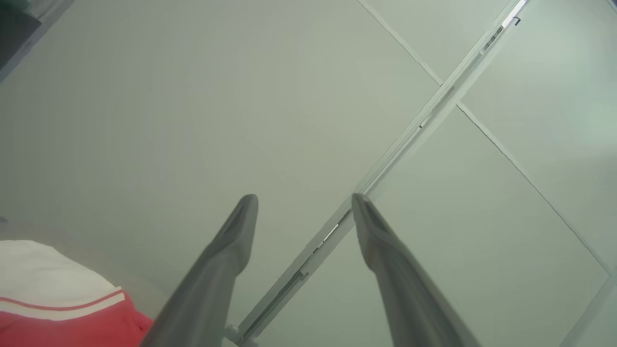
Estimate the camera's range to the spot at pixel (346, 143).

I'd say 0.726 meters.

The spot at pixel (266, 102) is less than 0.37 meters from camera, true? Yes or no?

no

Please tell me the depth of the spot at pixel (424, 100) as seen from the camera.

0.744 meters from the camera.

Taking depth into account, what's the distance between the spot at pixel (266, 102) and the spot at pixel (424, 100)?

Just about 0.497 meters.

